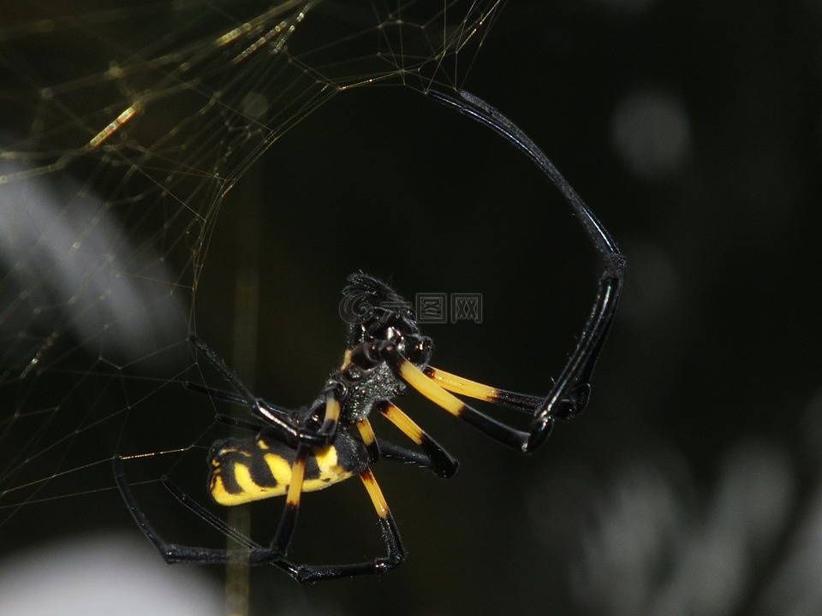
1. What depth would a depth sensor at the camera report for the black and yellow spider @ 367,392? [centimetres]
10.6
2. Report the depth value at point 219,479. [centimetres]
10.1
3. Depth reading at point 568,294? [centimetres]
14.8
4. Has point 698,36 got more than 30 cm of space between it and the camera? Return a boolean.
False
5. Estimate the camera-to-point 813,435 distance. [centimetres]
14.5
